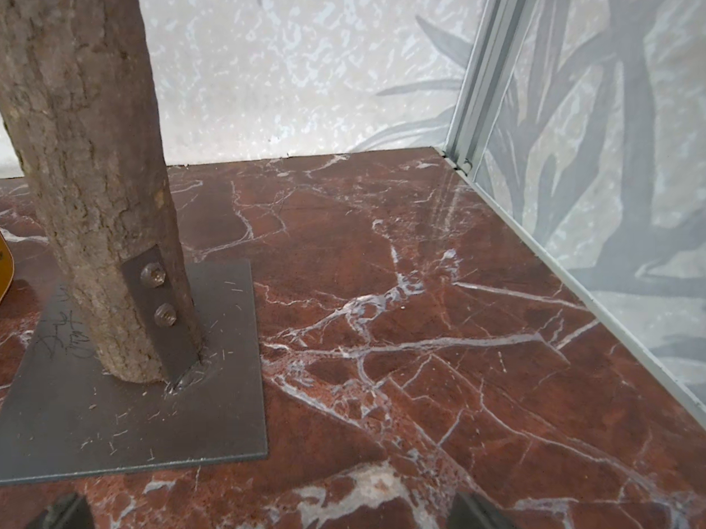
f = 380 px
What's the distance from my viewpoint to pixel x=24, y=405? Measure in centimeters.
17
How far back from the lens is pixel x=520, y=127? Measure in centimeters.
45
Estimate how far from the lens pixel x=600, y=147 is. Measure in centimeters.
37
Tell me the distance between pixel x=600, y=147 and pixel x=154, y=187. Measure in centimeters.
37
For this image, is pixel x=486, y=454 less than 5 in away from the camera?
no
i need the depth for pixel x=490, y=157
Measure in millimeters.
496
